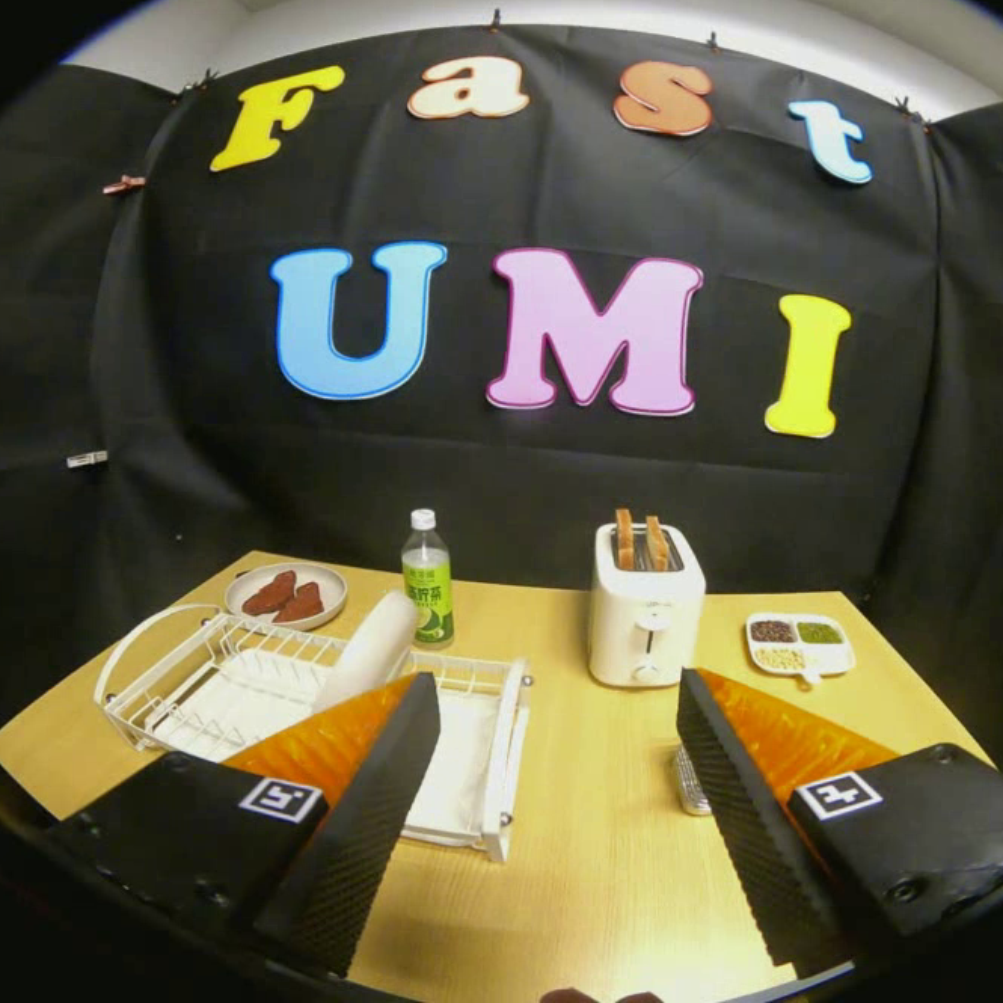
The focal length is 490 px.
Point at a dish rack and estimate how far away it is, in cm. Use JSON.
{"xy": [223, 691], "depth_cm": 41.4}
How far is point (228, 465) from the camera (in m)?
0.76
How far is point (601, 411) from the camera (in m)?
0.78
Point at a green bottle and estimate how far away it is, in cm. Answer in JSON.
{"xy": [424, 555], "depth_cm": 55.9}
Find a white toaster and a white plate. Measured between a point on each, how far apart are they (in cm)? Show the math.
White toaster: at (646, 601), depth ≈ 49.7 cm
White plate: at (249, 582), depth ≈ 64.0 cm
Difference across the image ≈ 58.0 cm
Depth difference = 64.0 - 49.7 = 14.3 cm
Distance = √(difference across the image² + depth difference²) = √(58.0² + 14.3²) = 59.7 cm
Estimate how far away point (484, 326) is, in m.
0.72
